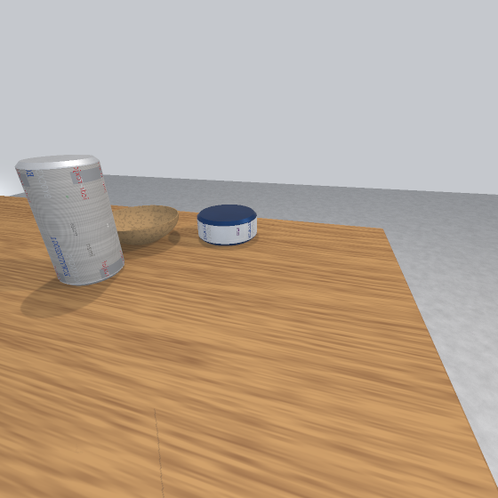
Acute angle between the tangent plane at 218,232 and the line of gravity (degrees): 0°
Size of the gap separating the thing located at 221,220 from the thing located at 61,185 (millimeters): 101 mm
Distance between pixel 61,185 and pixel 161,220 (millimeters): 184 mm
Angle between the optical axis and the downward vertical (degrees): 64°
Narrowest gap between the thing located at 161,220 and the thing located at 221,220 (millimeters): 26 mm
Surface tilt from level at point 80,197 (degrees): 90°
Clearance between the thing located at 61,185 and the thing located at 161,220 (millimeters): 7 mm
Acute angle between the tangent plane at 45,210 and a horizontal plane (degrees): 90°
